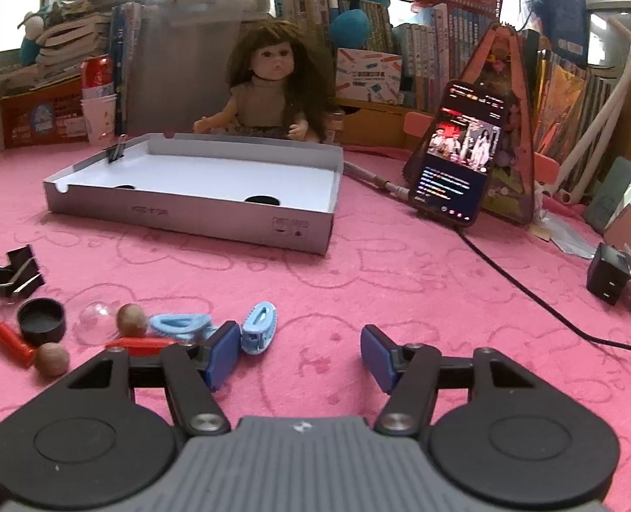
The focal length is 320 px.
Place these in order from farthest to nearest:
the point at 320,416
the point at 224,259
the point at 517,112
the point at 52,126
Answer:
the point at 52,126 → the point at 517,112 → the point at 224,259 → the point at 320,416

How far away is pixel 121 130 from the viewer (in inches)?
21.79

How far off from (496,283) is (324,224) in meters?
0.15

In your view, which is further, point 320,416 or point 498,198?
point 498,198

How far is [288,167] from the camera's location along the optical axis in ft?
1.40

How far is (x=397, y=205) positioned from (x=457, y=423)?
327mm

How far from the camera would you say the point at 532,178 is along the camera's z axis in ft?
1.09

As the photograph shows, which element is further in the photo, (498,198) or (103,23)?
(103,23)

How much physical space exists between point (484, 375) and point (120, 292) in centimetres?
20.9

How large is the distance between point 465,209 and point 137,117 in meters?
0.61

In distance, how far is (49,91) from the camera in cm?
48.0

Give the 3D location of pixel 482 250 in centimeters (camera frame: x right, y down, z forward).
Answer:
(16.6, -0.5, 29.5)

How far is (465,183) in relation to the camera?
32.0 centimetres

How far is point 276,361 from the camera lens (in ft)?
0.54

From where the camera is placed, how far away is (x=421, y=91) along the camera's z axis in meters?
0.53

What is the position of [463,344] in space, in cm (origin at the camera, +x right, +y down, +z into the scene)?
(9.3, 5.5, 18.5)

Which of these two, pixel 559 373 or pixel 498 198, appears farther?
pixel 498 198

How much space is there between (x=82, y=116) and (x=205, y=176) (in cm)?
45.0

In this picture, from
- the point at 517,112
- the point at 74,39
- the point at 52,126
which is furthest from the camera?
the point at 52,126

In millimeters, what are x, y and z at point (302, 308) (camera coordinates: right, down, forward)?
(-8, 32, 202)

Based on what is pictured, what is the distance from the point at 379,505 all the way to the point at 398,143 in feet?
1.96

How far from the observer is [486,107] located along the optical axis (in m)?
0.31

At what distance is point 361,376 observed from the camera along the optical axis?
0.526 ft
